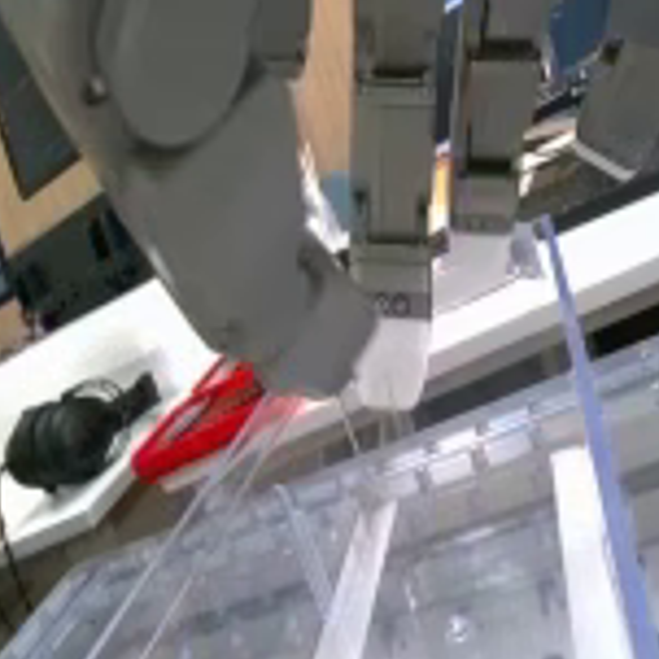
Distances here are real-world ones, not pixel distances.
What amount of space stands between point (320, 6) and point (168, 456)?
2.204m

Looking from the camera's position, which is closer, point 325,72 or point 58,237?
point 58,237

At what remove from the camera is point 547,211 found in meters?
0.692

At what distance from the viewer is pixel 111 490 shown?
75.8 centimetres

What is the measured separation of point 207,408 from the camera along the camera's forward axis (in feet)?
2.464

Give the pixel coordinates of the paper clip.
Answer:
(351, 425)

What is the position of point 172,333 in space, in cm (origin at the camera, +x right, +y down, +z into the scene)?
(-25.4, 0.4, 99.7)

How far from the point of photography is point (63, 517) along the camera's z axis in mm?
749

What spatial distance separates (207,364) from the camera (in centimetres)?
103.6

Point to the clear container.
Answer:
(613,495)

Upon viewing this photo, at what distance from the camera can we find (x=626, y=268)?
1.619ft

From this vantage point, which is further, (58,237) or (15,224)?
(15,224)

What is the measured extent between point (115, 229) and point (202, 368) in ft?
0.778

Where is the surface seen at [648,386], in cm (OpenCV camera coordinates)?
(12.3, 1.7, 22.4)

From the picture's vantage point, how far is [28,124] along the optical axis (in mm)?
1329

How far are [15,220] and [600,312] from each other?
349.6 cm

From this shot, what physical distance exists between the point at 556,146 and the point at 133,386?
2.442ft

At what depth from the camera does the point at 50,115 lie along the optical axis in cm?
127.7
